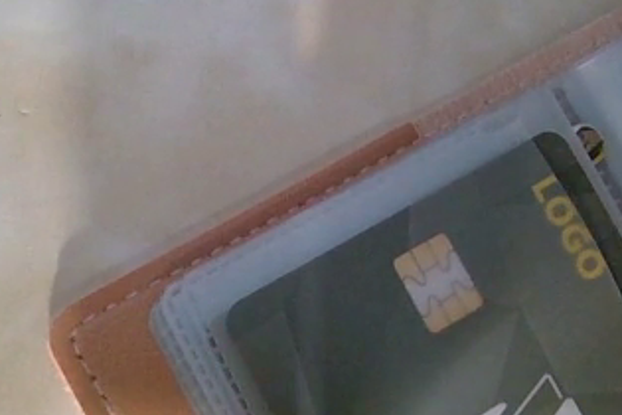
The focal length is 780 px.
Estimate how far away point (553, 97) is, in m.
0.11
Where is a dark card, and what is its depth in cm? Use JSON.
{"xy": [476, 317], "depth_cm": 10.2}
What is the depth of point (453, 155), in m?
0.11
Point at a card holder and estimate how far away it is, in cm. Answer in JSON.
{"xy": [131, 366], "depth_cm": 9.8}
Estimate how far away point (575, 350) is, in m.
0.10
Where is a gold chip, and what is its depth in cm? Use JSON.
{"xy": [433, 281], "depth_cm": 10.2}
